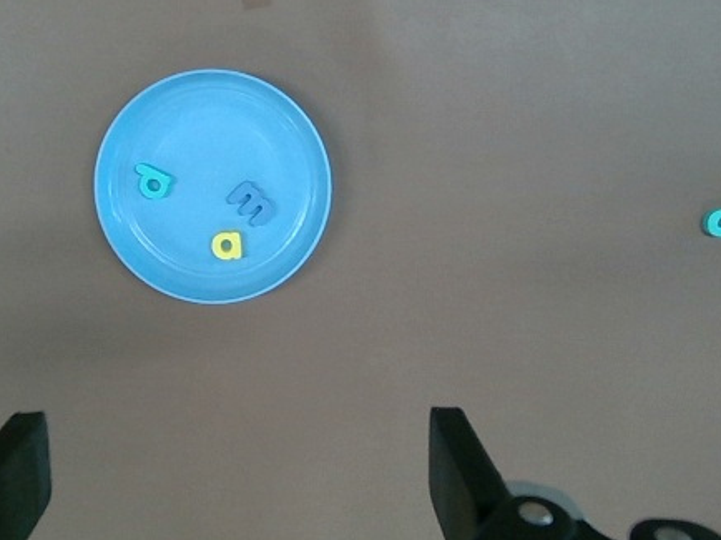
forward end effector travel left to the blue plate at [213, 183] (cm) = 40
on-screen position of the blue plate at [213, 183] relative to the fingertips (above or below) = above
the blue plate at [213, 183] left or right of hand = left
